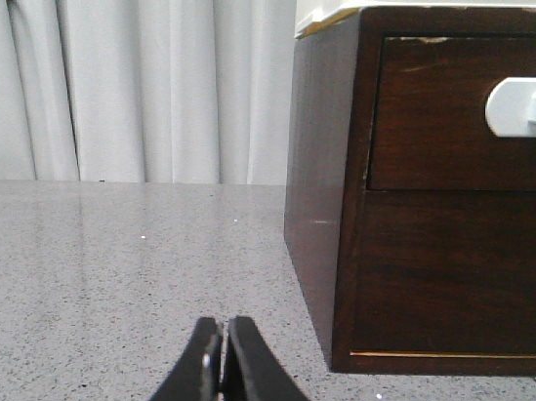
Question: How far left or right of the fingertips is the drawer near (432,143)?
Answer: Looks like 113mm to the right.

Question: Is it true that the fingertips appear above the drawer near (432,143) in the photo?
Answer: No.

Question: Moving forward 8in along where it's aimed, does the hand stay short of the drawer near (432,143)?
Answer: no

